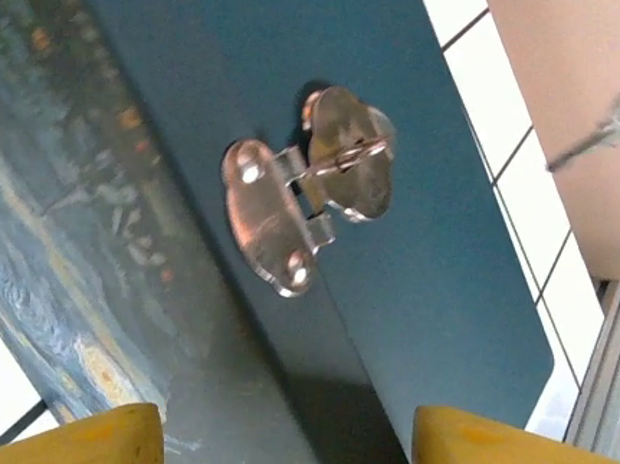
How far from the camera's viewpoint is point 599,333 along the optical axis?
523 millimetres

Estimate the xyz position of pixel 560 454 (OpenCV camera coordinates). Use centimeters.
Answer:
(3.2, 2.9, 7.6)

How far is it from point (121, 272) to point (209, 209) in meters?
0.027

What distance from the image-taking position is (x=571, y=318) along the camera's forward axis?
484mm

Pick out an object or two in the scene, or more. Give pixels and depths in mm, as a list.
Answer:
- small metal hasp (308, 187): 85 mm

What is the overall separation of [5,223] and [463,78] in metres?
0.346

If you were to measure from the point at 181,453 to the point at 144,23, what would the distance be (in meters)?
0.081

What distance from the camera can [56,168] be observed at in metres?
0.083

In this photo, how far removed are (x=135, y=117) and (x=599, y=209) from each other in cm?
54.4

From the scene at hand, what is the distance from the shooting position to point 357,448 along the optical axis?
79 mm

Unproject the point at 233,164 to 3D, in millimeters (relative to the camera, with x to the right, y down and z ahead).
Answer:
(-9, -8, 70)

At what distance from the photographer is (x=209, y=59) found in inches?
2.71

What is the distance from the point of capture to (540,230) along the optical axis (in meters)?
0.456

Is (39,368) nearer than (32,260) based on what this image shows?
No

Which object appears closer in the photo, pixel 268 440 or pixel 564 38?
pixel 268 440

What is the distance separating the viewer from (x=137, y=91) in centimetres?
6.2

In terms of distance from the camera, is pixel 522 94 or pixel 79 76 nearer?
pixel 79 76

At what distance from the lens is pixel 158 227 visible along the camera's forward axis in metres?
0.072
